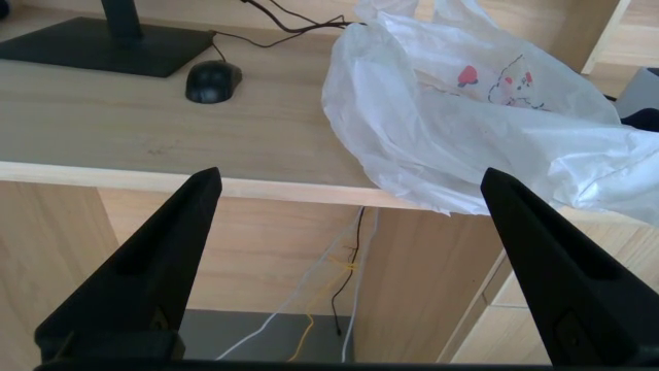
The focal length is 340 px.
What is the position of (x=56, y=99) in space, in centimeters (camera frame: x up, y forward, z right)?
(9.3, 33.7, -27.7)

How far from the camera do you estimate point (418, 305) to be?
0.545 metres

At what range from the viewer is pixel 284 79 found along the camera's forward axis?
1.427 ft

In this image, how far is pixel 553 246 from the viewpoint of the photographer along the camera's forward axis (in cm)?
8.9

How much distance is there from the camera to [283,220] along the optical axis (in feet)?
2.884

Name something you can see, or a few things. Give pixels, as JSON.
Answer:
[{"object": "bag", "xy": [464, 103]}]

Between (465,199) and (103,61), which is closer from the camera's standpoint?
(465,199)

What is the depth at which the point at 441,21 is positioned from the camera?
0.400 meters

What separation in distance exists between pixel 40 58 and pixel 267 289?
824mm

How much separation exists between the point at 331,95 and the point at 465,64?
228mm

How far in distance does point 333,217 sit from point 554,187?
711 mm

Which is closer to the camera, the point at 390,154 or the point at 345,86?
the point at 390,154

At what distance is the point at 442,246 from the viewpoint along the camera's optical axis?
47.4 centimetres

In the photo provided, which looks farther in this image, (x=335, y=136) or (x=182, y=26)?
(x=182, y=26)

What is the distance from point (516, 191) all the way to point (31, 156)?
0.325 meters

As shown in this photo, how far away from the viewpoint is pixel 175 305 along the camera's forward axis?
0.090 meters

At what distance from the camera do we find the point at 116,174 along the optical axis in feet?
0.829

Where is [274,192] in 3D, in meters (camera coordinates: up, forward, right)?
(-0.001, 0.255, -0.041)
